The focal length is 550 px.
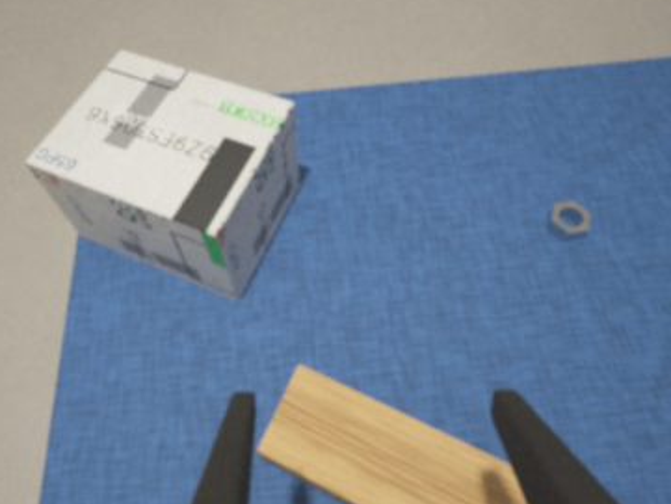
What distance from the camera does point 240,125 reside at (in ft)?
0.845

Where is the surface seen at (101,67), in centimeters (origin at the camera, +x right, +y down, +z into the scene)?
(-56.4, -44.2, 123.7)

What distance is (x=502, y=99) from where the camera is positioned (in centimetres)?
36.6

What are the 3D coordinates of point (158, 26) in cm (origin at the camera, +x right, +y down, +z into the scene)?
(-44.7, -56.9, 130.7)

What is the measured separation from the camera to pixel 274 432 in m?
0.244

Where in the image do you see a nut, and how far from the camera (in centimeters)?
(573, 214), 32.0 centimeters

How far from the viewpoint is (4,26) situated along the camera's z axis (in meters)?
1.300

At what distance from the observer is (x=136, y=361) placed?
10.93 inches

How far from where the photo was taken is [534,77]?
0.376 meters

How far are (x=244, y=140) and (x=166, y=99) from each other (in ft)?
0.163

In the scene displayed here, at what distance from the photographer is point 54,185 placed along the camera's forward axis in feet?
0.835

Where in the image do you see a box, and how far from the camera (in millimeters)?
(173, 170), 244 millimeters

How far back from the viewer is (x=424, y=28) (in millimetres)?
1315

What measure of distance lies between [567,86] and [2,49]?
4.547 ft

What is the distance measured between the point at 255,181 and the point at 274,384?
0.333 ft

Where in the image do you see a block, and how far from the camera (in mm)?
(400, 473), 239 mm
